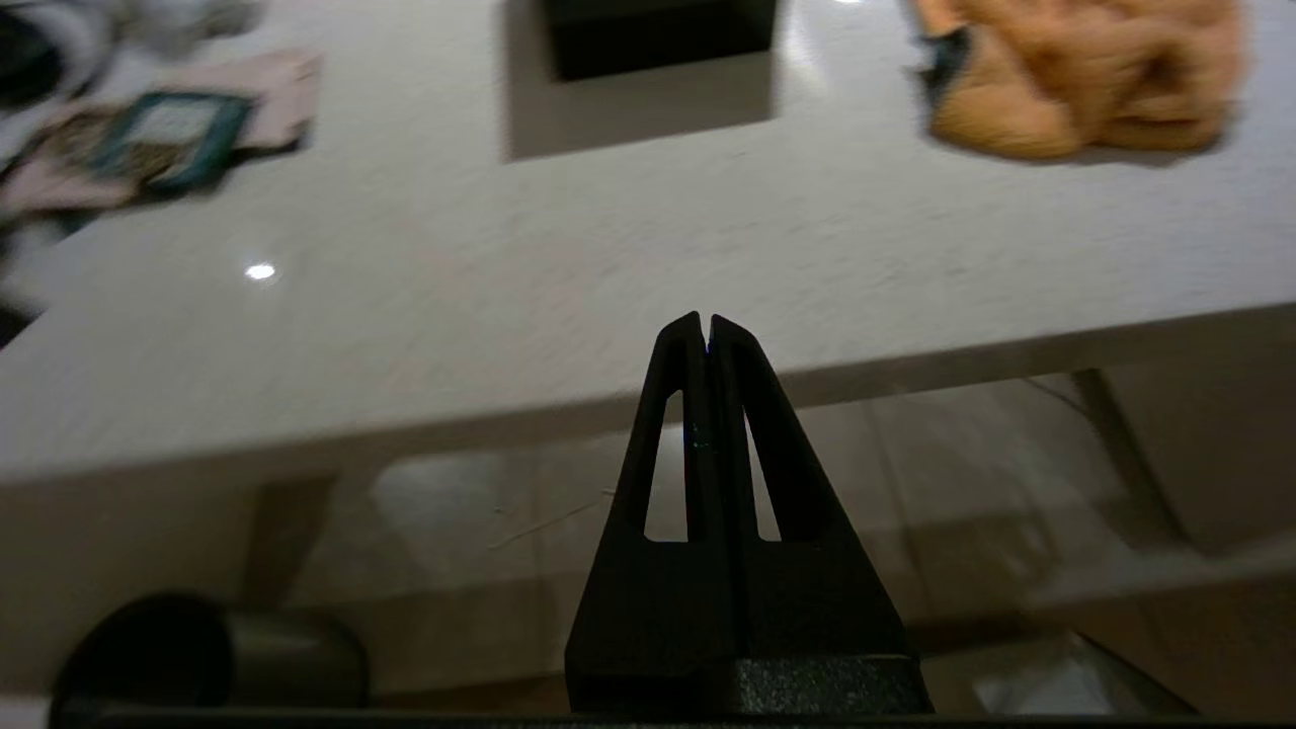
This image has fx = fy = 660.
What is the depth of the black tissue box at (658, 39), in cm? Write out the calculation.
Actual span: about 12.0 cm
Edge pixels: (550, 39), (771, 39)
Span in the image = 771 - 550 = 221 px
Distance = focal length * actual span / span in the image = 660 * 12.0 / 221 = 35.8 cm
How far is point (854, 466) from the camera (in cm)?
105.1
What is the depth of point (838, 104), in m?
0.337
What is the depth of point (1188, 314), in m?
0.264
